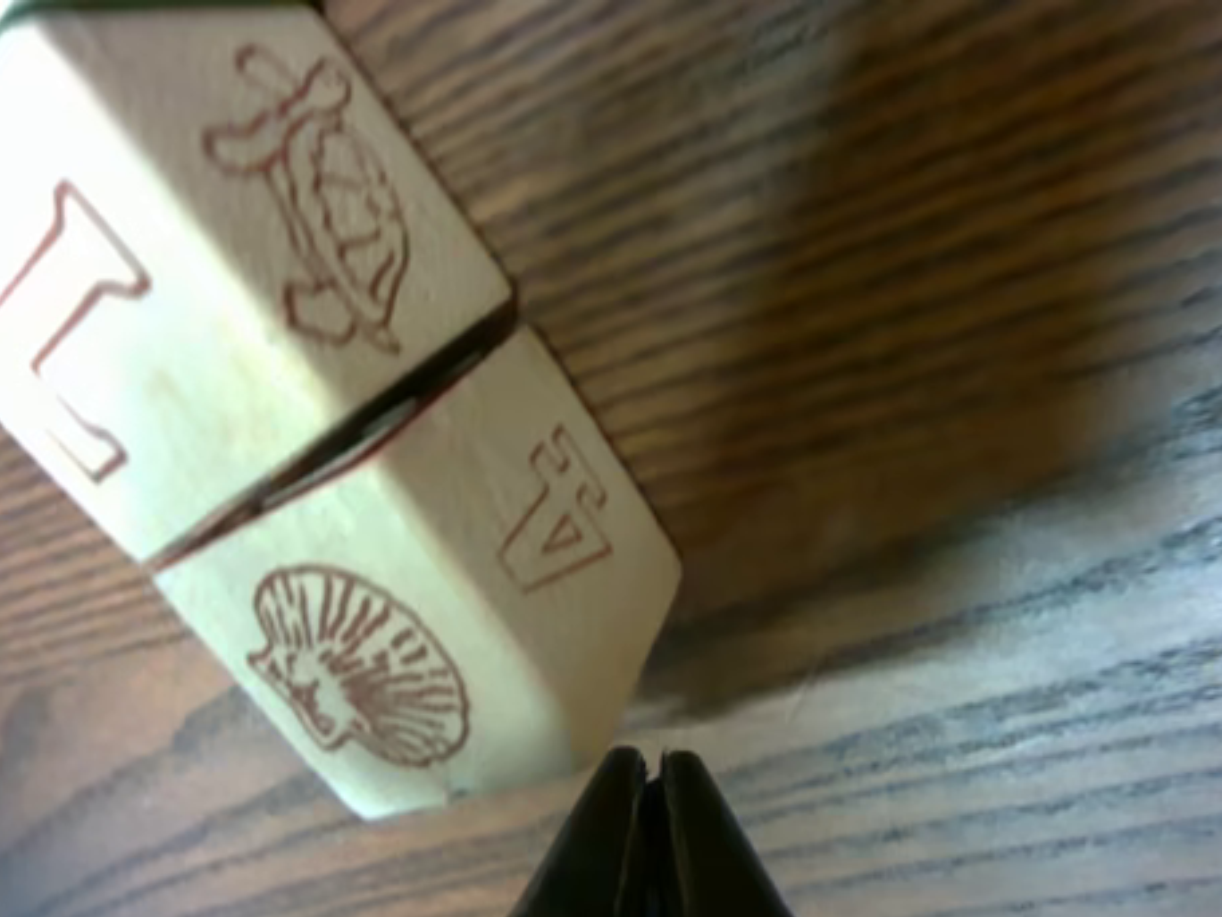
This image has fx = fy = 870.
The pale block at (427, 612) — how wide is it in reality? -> roughly 0.039 metres
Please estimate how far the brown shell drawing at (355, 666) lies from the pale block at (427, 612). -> roughly 0.010 metres
